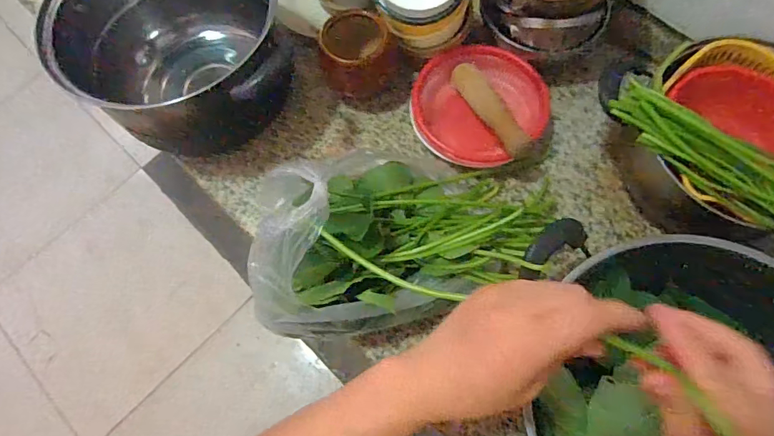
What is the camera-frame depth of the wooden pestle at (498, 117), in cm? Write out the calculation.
Edge pixels: (455, 66), (526, 157)
Physical span parallel to the image plane ≈ 15.6 cm
Span in pixels = √((526 − 455)² + (157 − 66)²) = 115 px
Focal length ≈ 460 px
Depth = focal length × physical span ÷ span in pixels = 460 × 15.6 ÷ 115 = 62.4 cm
